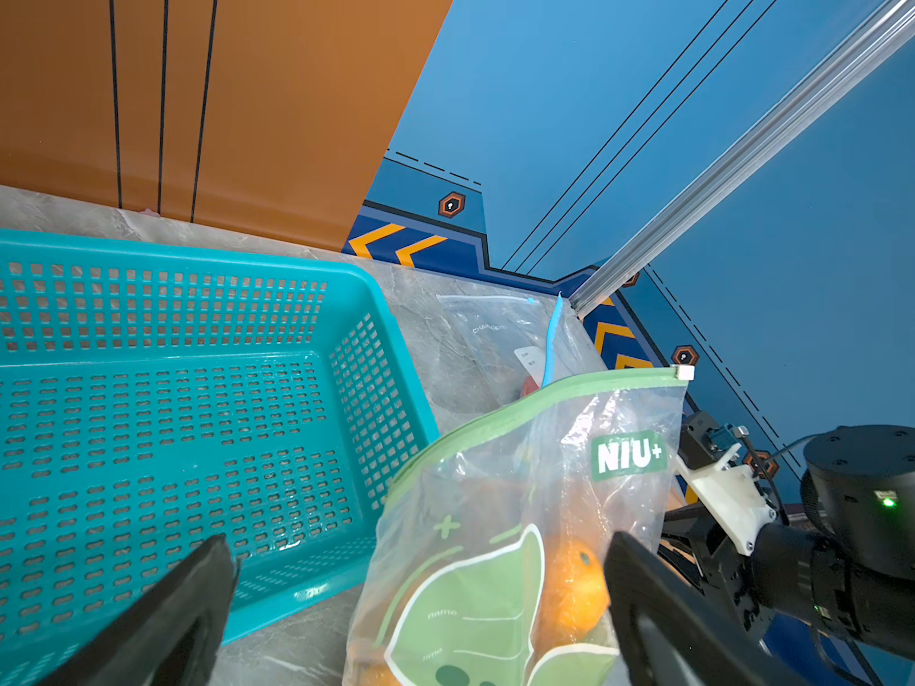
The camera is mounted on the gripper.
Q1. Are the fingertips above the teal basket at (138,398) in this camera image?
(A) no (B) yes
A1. (A)

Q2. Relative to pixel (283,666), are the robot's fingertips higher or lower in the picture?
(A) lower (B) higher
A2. (B)

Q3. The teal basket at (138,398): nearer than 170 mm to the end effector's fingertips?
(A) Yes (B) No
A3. (B)

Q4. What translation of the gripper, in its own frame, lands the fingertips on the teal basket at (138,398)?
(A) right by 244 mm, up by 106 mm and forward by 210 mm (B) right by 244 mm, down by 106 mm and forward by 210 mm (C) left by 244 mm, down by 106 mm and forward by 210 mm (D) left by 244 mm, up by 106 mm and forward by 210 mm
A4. (C)

